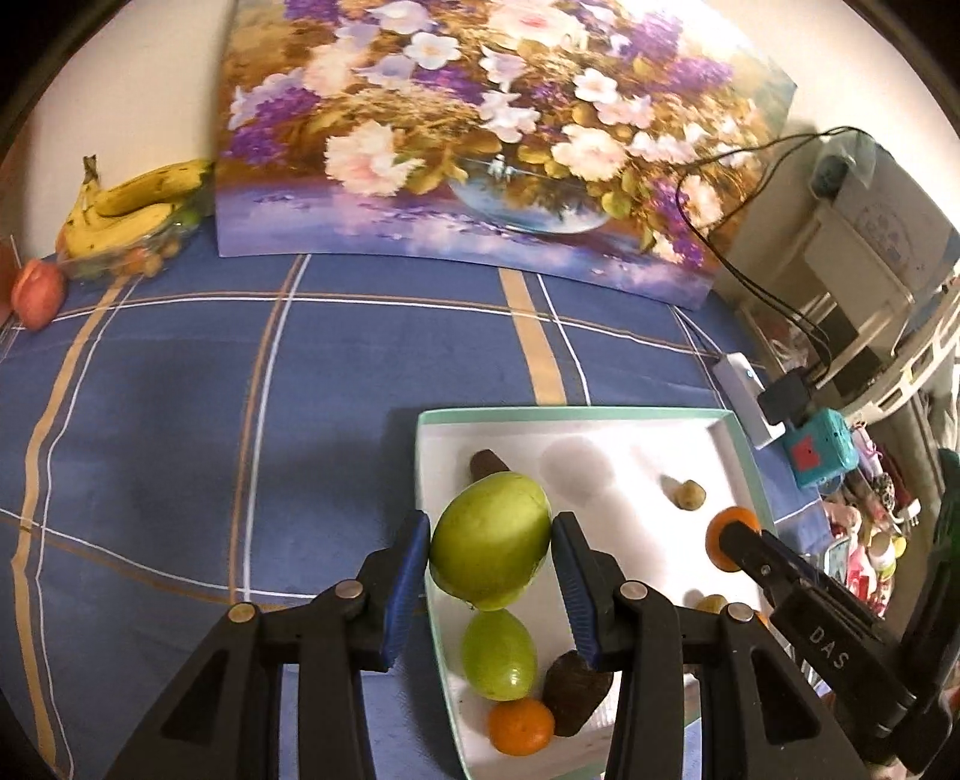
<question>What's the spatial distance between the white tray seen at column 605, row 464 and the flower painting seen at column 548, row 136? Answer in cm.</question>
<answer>It comes to 28.8 cm.</answer>
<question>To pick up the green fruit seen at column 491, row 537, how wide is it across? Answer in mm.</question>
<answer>Roughly 36 mm.</answer>
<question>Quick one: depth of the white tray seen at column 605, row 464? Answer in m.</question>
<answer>Looks like 0.259 m.</answer>
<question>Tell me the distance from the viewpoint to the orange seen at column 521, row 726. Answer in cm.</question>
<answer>About 13.5 cm from the camera.</answer>
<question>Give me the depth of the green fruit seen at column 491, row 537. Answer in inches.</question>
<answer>About 4.2 in.</answer>
